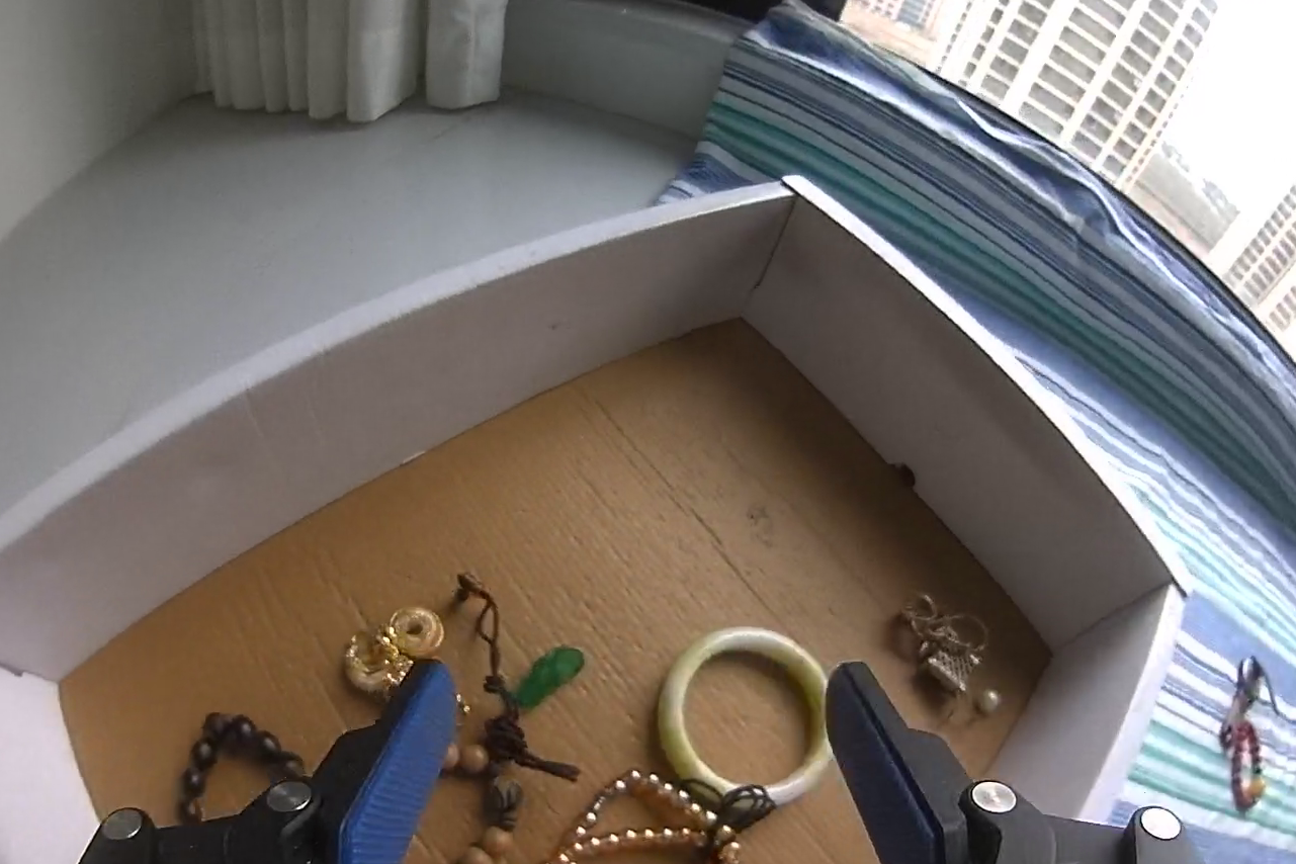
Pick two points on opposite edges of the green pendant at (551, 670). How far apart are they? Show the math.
Actual size ≈ 3.2 cm
Edges: (515, 698), (580, 650)
Size in the image = √((580 − 515)² + (698 − 650)²) = 81 px
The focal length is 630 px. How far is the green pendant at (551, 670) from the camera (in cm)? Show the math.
Depth = focal length × actual size ÷ size in the image = 630 × 3.2 ÷ 81 = 24.9 cm
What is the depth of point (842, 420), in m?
0.345
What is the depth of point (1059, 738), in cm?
21.5
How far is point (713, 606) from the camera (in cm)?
27.2
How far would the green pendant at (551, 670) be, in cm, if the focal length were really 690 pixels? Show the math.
Depth = focal length × actual size ÷ size in the image = 690 × 3.2 ÷ 81 = 27.3 cm
